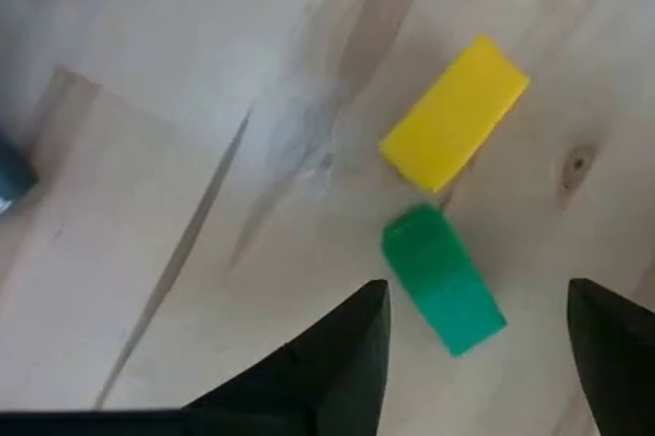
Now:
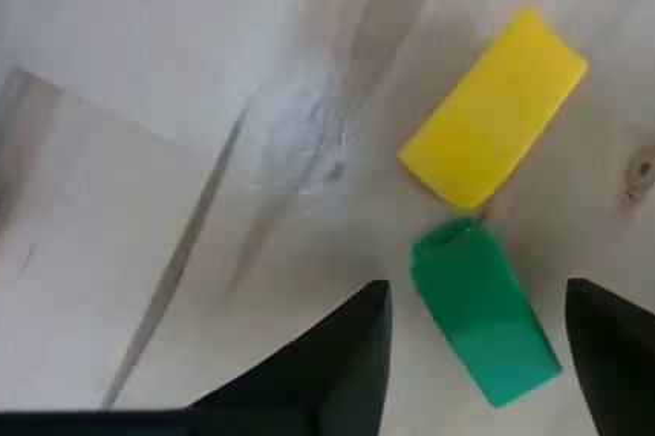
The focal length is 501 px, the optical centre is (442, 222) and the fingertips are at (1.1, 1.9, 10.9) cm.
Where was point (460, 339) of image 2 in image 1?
[423, 300]
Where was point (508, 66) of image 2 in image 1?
[466, 82]
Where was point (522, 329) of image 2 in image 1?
[474, 289]
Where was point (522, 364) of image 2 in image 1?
[474, 320]
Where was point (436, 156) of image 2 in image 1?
[408, 149]
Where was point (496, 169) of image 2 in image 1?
[454, 161]
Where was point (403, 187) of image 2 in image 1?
[381, 172]
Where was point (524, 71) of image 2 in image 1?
[477, 85]
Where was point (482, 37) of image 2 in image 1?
[447, 56]
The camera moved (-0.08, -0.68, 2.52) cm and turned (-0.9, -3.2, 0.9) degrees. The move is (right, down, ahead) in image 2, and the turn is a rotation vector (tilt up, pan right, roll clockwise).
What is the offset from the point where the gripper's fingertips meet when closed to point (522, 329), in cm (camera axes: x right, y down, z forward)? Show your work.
In image 1: (474, 289)
Lens distortion: small
Without the rotation = (474, 289) rotated by (0.9, 3.2, -0.9) degrees = (503, 281)
Shift in y = 281 - 329 = -48 px
Pixels from centre = 281 - 222 = 59 px
Depth = (focal length * move down - pixels from centre * move ahead) / shift = (501 * (-0.68) - 59 * 2.52) / (-48) = (-340.68 - 148.68) / (-48) = -489.36 / (-48) = 10.2 cm
Right of the camera = (x - centre x) * depth / focal length = (522 - 442) * 10.2 / 501 = 1.6 cm
Down from the camera = (y - centre y) * depth / focal length = (329 - 222) * 10.2 / 501 = 2.2 cm
From the fingertips = (right, down, depth) - fingertips = (1.6, 2.2, 10.2) - (1.1, 1.9, 10.9) = (0.5, 0.3, -0.7) cm
Between the fingers? yes
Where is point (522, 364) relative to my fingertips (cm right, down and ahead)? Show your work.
In image 1: (474, 320)
Lens distortion: small
Without the rotation = (474, 320) rotated by (0.9, 3.2, -0.9) degrees = (504, 312)
Shift in y = 312 - 364 = -52 px
Pixels from centre = 312 - 222 = 90 px
Depth = (focal length * move down - pixels from centre * move ahead) / shift = (501 * (-0.68) - 90 * 2.52) / (-52) = (-340.68 - 226.8) / (-52) = -567.48 / (-52) = 10.9 cm
Right of the camera = (x - centre x) * depth / focal length = (522 - 442) * 10.9 / 501 = 1.7 cm
Down from the camera = (y - centre y) * depth / focal length = (364 - 222) * 10.9 / 501 = 3.1 cm
From the fingertips = (right, down, depth) - fingertips = (1.7, 3.1, 10.9) - (1.1, 1.9, 10.9) = (0.6, 1.2, 0.0) cm
Between the fingers? maybe
